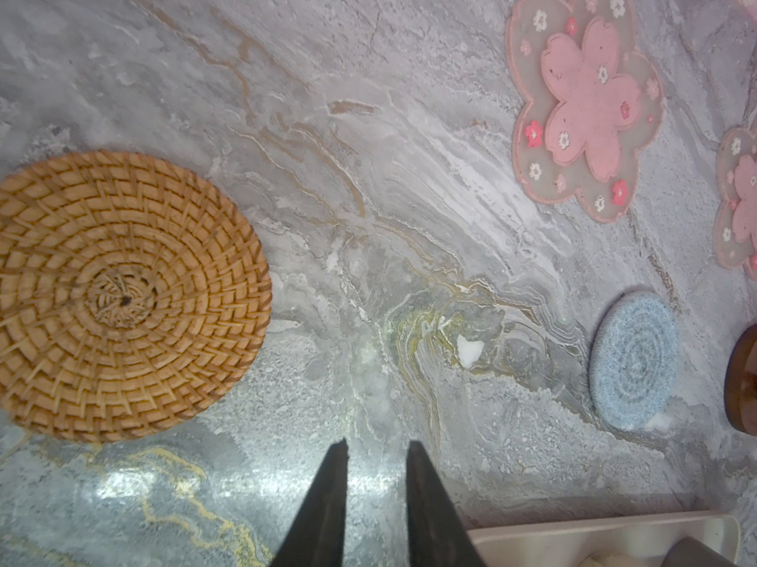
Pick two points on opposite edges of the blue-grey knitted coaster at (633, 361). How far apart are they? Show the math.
Actual span ≈ 10.5 cm
Edge pixels: (613, 428), (654, 292)
Apparent span = √((654 - 613)² + (428 - 292)²) = 142 px
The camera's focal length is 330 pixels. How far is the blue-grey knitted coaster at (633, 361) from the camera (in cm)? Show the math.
Depth = focal length · actual span / apparent span = 330 · 10.5 / 142 = 24.4 cm
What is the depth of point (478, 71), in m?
0.192
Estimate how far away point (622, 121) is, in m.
0.240
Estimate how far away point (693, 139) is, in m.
0.278
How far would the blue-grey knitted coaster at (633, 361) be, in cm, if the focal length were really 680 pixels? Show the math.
Depth = focal length · actual span / apparent span = 680 · 10.5 / 142 = 50.3 cm
